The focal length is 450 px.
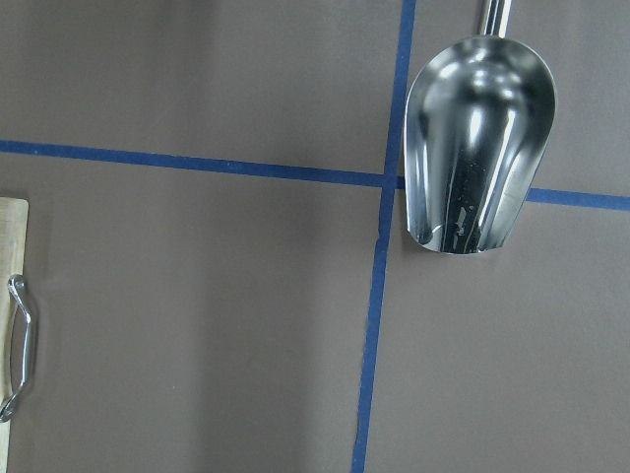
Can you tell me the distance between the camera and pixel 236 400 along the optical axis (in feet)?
1.190

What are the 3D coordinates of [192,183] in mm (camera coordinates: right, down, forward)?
(-99, -41, 364)

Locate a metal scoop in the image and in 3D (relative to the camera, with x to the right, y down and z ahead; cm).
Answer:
[479, 138], at (11.2, -6.6, 31.3)

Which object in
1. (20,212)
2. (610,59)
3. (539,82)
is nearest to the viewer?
(539,82)

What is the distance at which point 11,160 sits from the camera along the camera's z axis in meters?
0.377

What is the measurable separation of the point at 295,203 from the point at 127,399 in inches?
8.29

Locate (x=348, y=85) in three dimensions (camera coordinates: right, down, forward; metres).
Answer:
(0.025, -0.116, 0.353)

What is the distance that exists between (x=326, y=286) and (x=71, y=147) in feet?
0.779

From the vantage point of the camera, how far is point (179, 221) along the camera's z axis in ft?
1.199

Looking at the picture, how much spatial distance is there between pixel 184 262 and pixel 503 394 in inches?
10.52

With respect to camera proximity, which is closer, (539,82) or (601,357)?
(539,82)

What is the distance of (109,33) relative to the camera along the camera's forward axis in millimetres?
369

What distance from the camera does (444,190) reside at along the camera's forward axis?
32.5 cm

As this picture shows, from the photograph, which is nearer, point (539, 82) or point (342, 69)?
point (539, 82)

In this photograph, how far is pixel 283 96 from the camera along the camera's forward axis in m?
0.357

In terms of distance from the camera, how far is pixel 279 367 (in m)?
0.360

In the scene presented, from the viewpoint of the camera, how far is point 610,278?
33.7 centimetres

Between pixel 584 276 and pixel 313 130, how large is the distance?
0.231m
